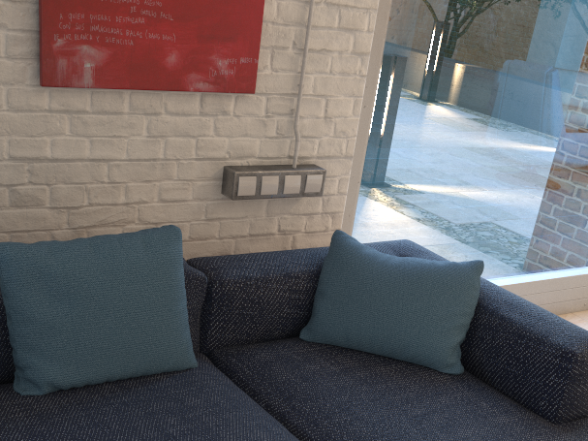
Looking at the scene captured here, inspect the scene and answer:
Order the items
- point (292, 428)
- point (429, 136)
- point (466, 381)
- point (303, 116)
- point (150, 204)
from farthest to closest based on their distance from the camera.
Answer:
point (429, 136) → point (303, 116) → point (150, 204) → point (466, 381) → point (292, 428)

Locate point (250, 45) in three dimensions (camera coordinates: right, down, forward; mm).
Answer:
(-145, -562, 3009)

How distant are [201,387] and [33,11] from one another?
117cm

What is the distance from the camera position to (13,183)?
8.89 feet

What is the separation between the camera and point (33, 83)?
267cm

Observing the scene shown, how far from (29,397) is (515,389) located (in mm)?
1501

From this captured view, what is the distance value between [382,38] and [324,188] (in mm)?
580

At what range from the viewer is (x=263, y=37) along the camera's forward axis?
10.1 feet

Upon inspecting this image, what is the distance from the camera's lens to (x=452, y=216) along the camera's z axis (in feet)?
13.2

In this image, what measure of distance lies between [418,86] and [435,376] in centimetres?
140

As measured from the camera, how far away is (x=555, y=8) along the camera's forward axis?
396 centimetres

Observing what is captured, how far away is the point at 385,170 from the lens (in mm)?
3696

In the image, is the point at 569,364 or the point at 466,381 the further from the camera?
the point at 466,381

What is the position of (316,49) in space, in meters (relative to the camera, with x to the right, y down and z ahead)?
(0.08, -0.58, 3.20)

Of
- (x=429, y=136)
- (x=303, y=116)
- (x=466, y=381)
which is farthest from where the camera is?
(x=429, y=136)

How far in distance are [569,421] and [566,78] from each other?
202cm

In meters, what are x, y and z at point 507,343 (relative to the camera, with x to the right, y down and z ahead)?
(0.69, 0.39, 2.71)

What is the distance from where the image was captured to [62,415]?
2152 millimetres

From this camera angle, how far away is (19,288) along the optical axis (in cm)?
222

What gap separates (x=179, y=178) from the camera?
304 cm

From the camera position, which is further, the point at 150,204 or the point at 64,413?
the point at 150,204

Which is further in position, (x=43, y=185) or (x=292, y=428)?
(x=43, y=185)

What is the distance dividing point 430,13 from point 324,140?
0.69 m
